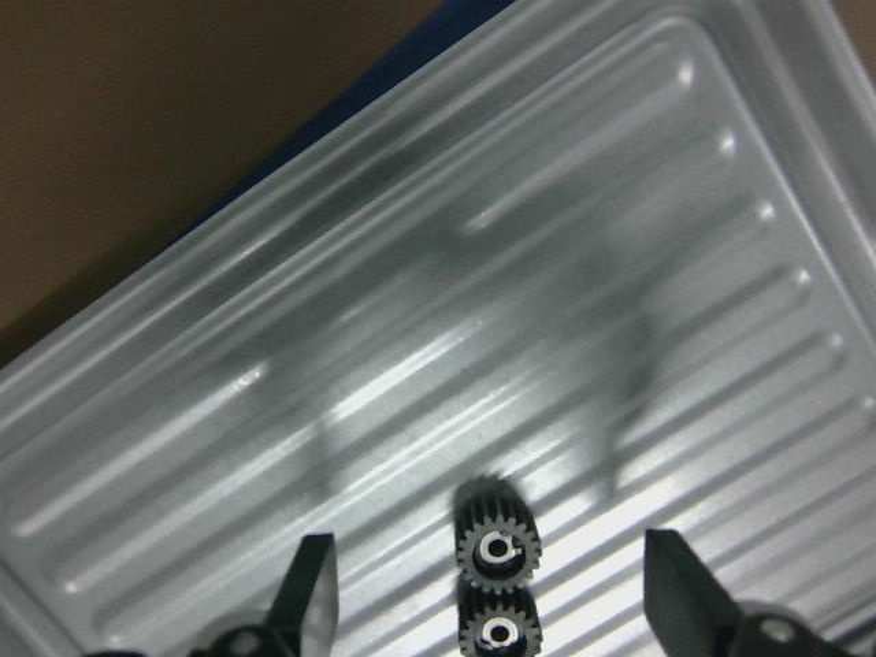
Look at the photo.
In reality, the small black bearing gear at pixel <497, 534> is 2.0cm wide.
